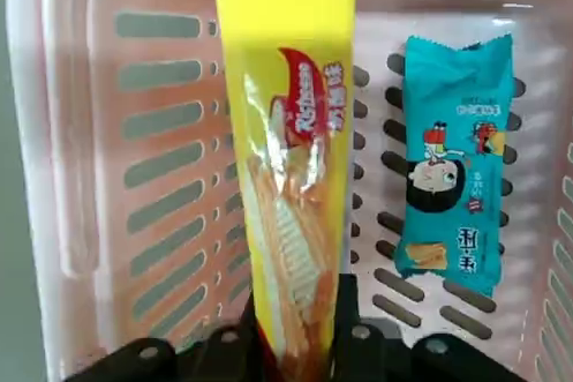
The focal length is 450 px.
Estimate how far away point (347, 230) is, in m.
0.27
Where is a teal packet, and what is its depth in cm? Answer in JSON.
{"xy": [459, 91], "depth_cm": 20.9}
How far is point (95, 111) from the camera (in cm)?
13.2
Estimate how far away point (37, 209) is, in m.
0.13
